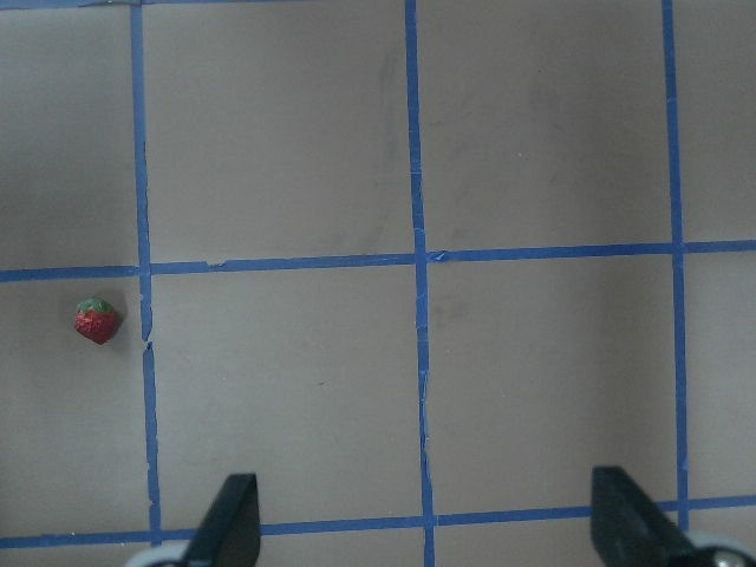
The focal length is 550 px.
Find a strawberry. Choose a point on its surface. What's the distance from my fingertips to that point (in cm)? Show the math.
Where the fingertips would meet: at (421, 482), depth ≈ 16.0 cm
Strawberry: at (96, 313), depth ≈ 45.6 cm
Ahead = object depth - fingertip depth = 45.6 - 16.0 = 29.6 cm
Right of the fingertips ≈ -24.8 cm
Down from the fingertips ≈ -3.4 cm
Total distance = √(ahead² + right² + down²) = √(29.6² + (-24.8)² + (-3.4)²) = 38.8 cm
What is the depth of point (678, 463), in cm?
50.4
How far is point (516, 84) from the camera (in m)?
0.488
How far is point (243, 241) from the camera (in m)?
0.483
